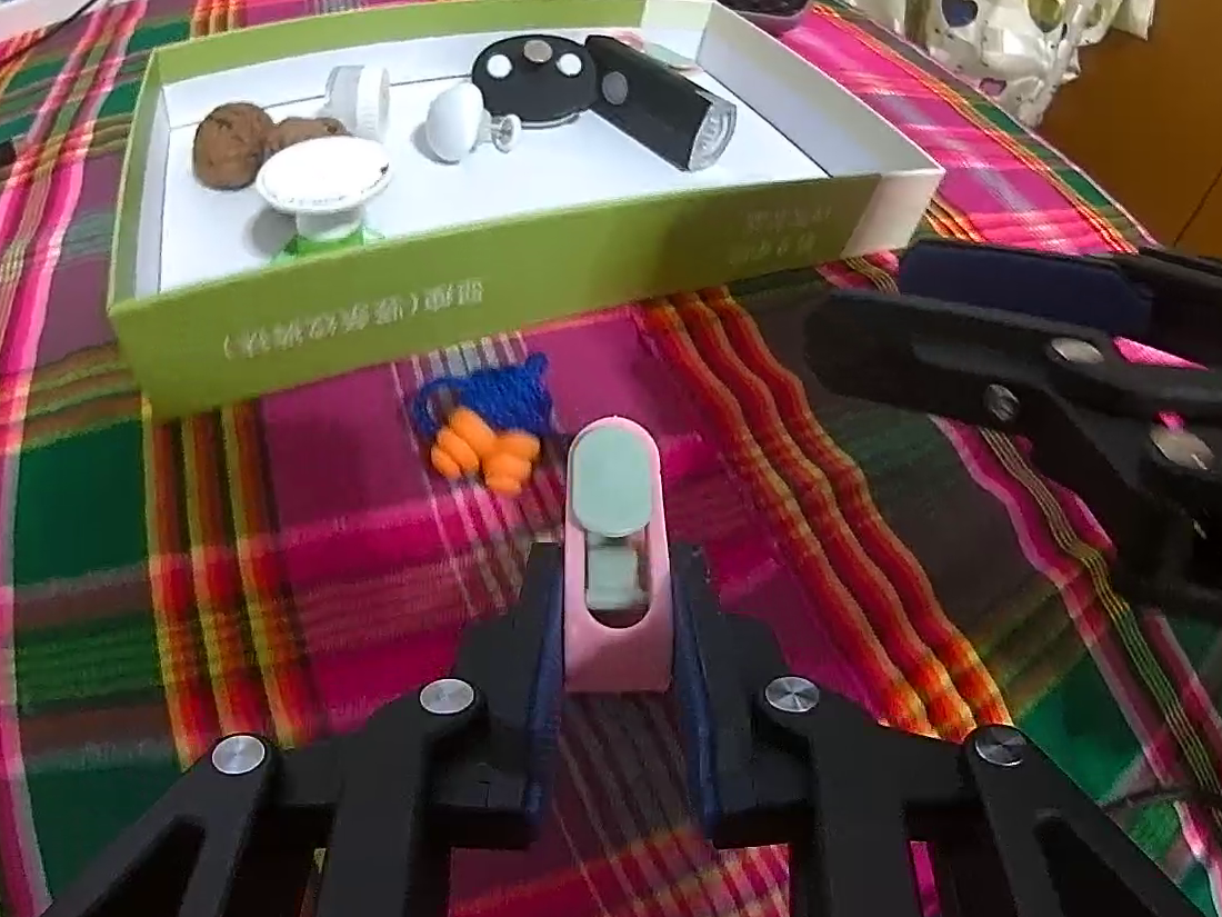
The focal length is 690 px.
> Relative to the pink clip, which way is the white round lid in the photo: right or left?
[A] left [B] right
A
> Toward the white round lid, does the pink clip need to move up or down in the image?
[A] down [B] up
B
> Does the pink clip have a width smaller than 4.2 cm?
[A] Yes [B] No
A
